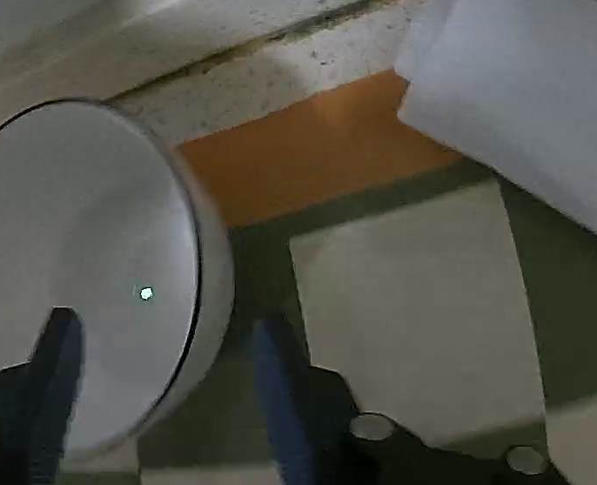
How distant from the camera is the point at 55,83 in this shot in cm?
19.5

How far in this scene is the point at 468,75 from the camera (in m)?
0.155

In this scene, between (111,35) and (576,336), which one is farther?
(111,35)

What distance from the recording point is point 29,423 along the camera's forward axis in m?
0.078

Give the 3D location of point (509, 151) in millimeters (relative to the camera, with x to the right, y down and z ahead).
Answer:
(65, -25, 153)

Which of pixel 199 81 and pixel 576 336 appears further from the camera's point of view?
pixel 199 81

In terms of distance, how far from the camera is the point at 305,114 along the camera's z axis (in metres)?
0.193

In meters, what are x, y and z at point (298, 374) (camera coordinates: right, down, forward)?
(0.001, 0.025, 0.100)

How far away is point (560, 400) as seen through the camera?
155 mm

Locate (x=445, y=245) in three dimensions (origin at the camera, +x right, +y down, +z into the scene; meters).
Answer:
(0.049, 0.002, 0.173)

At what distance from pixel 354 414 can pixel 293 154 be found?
4.61 inches

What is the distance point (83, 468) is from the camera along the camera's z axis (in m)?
0.202

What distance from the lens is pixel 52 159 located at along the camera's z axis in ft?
0.550

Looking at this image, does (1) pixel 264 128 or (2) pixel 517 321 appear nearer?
(2) pixel 517 321

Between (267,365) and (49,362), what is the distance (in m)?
0.043

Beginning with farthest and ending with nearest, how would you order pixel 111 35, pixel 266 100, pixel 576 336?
pixel 266 100, pixel 111 35, pixel 576 336

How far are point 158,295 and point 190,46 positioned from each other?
0.095 meters

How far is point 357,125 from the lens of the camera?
0.612ft

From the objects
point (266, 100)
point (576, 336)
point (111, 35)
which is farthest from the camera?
point (266, 100)

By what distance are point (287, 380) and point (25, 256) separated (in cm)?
12.8

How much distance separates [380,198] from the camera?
18.1 centimetres

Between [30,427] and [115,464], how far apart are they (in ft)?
0.453

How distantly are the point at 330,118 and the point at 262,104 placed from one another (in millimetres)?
27
